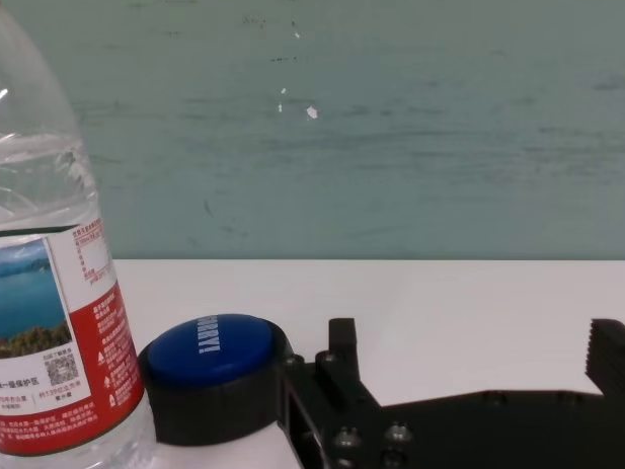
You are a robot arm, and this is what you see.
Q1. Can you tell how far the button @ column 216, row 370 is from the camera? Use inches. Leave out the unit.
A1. 11.5

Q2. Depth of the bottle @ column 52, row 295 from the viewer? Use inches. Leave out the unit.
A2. 8.9

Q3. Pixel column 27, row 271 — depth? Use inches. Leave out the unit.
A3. 8.7

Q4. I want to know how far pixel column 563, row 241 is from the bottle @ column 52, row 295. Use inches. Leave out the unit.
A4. 14.7

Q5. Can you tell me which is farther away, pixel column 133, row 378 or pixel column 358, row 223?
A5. pixel column 358, row 223

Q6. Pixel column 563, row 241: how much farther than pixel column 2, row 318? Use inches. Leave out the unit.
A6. 9.6

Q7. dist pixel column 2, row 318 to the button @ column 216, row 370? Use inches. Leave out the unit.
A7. 4.0

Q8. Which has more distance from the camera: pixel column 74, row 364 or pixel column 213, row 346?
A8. pixel column 213, row 346

